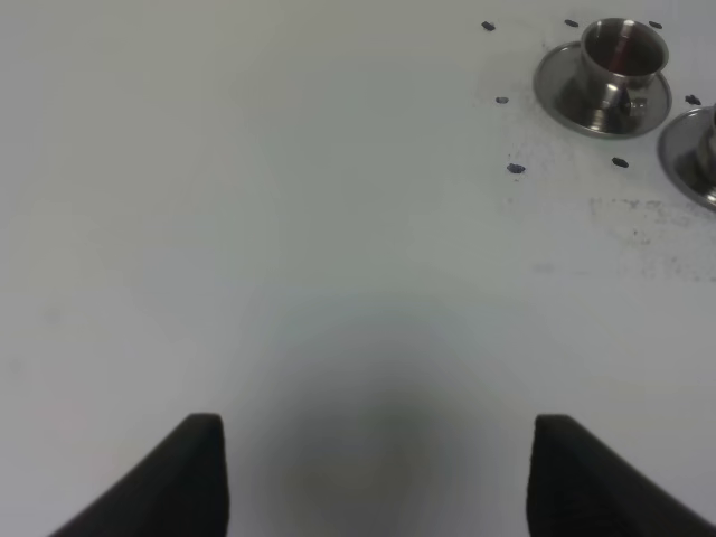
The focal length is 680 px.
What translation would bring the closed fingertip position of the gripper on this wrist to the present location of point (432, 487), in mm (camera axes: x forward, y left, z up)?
(202, -29, -73)

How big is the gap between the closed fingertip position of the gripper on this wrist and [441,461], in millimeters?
221

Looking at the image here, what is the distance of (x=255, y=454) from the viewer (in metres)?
0.330

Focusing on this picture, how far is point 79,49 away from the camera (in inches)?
18.94

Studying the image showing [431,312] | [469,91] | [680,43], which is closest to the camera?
[431,312]

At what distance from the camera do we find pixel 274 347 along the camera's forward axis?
362 millimetres

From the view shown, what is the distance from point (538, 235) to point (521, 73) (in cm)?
14.5

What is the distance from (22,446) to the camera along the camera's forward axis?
327 millimetres

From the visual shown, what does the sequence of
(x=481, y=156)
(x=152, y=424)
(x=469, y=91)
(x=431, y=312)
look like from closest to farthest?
(x=152, y=424) < (x=431, y=312) < (x=481, y=156) < (x=469, y=91)

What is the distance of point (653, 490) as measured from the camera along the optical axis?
0.309 ft

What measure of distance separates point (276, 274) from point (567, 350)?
0.167 m

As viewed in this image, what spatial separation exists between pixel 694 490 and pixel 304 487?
0.188 m

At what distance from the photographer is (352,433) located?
339mm

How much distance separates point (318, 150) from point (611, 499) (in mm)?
373

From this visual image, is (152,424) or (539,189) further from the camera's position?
(539,189)

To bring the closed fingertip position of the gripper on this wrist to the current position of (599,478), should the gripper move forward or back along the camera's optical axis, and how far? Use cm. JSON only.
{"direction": "back", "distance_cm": 2.8}

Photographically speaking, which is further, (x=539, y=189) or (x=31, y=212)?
(x=539, y=189)

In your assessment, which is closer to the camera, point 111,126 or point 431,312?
point 431,312

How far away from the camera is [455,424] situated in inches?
13.54

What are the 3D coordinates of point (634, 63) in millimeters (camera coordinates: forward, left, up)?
(454, -179, 139)

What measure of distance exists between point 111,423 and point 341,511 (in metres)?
0.121

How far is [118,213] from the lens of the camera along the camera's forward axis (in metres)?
0.406

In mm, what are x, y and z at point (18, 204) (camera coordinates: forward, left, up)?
(405, 204, 41)

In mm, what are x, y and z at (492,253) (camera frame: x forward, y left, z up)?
(404, -77, 12)

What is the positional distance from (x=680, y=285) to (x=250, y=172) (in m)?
0.267

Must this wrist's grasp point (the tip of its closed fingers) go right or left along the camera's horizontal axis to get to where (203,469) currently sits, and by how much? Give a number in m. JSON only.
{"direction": "left", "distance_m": 0.028}

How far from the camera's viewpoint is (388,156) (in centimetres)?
44.2
